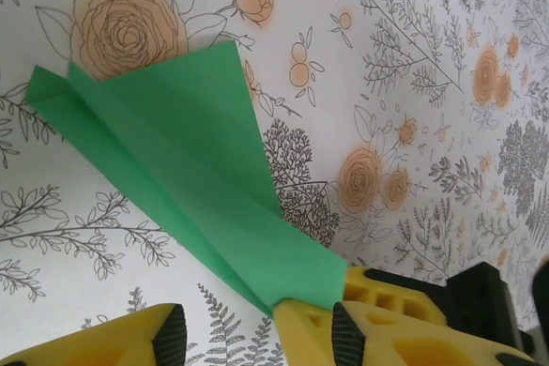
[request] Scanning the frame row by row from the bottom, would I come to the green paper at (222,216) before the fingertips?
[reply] no
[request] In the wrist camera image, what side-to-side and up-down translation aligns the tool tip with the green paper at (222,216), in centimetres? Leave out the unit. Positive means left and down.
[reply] 1.2, -0.4
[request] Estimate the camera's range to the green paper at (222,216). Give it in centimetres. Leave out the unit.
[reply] 13.1
